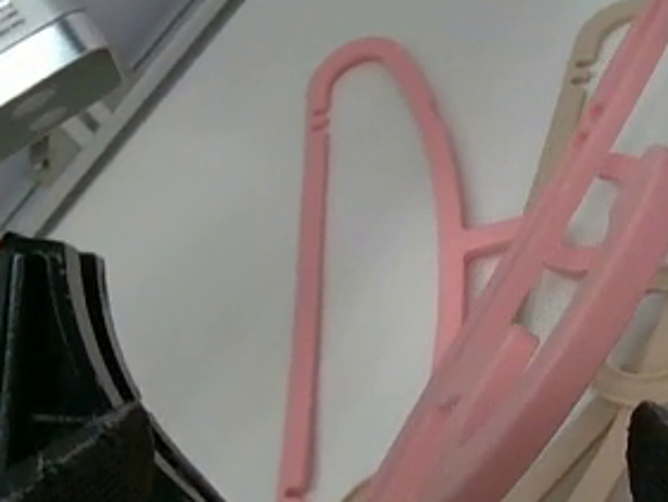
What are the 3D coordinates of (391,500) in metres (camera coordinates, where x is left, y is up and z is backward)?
(-0.015, -0.063, -0.232)

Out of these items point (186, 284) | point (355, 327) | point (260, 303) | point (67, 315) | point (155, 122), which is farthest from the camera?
point (155, 122)

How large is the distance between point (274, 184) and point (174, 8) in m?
0.245

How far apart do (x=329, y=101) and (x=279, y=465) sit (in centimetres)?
28.3

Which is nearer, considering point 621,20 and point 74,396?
point 74,396

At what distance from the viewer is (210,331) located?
2.001 ft

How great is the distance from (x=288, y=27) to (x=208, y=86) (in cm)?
8.1

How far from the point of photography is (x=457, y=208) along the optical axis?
22.21 inches

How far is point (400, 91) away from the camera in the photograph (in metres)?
0.661

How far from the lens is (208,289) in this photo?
0.633 metres

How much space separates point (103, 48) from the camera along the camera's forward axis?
0.696 ft

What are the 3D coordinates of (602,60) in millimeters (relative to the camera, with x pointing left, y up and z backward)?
(-174, 123, -597)

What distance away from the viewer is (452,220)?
22.05 inches

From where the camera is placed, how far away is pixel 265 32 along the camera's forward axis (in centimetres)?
77.8

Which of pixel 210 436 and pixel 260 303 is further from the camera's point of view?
pixel 260 303

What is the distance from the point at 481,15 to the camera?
674mm

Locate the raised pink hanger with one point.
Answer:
(581, 258)

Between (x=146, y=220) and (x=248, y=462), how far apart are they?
0.781ft
